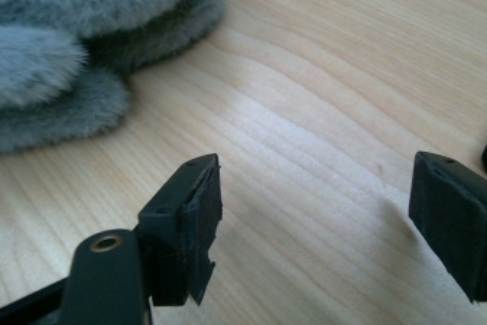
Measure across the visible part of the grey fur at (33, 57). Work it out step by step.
True span: about 2.6 cm
Edges: (33, 29), (33, 103)
Span in the image = 103 - 29 = 74 px
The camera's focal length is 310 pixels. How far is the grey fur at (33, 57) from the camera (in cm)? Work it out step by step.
Distance from the camera = focal length * true span / span in the image = 310 * 2.6 / 74 = 10.9 cm
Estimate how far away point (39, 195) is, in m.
0.117
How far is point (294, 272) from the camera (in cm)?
10.4
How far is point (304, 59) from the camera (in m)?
0.150
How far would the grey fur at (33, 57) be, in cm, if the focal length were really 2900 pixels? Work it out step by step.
Distance from the camera = focal length * true span / span in the image = 2900 * 2.6 / 74 = 101.9 cm
